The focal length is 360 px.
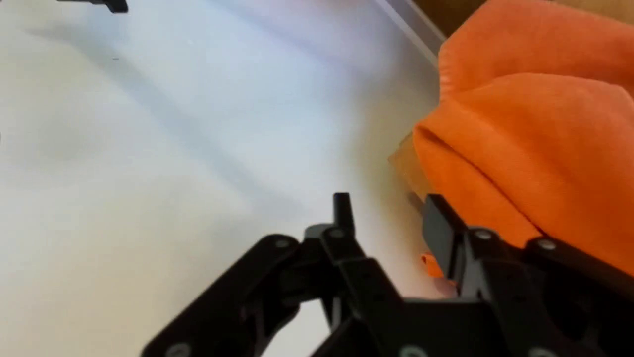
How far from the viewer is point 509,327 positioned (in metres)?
0.08

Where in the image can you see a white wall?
(197, 148)

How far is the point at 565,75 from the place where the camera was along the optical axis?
33.0 cm

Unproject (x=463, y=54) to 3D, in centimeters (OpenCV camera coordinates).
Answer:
(14.8, -12.8, 37.3)

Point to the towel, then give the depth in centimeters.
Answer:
(535, 148), 34.2 centimeters

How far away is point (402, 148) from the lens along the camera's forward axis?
499 millimetres

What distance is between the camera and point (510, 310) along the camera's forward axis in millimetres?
83

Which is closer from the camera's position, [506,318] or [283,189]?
[506,318]

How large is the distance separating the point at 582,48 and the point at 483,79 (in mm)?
83

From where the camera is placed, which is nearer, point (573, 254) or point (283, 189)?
point (573, 254)

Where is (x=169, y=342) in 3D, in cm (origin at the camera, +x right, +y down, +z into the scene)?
(-3.3, 3.6, 8.0)

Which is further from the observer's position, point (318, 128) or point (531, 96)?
point (318, 128)

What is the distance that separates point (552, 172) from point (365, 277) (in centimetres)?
32.0

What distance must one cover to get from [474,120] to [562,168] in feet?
0.29

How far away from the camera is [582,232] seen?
1.101ft

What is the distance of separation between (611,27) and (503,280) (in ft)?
1.05

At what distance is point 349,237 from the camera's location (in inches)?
4.93

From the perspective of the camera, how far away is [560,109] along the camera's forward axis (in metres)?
0.33

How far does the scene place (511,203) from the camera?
1.197ft
